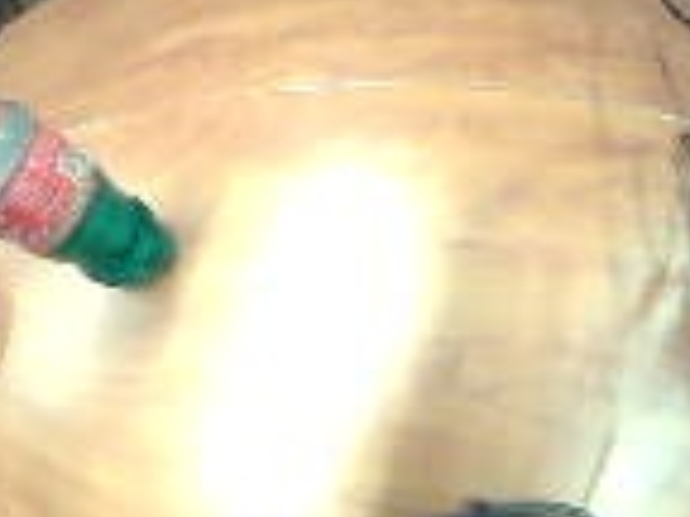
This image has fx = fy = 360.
Is point 35,136 less than 10 inches away from where the picture was taken? Return a boolean.
True

Guess how far point 524,184 is from the lens. In inches, please.
Looks like 9.6 inches.

i need the depth for point 448,294
In inches, please.
8.8 inches or so.

Which of point 563,447 or point 21,203 is the shorter distance from the camera?
Going with point 21,203.

How far would I have to move to get from point 35,136 to point 563,447 in a straight line, in inches?
Close to 13.4 inches.

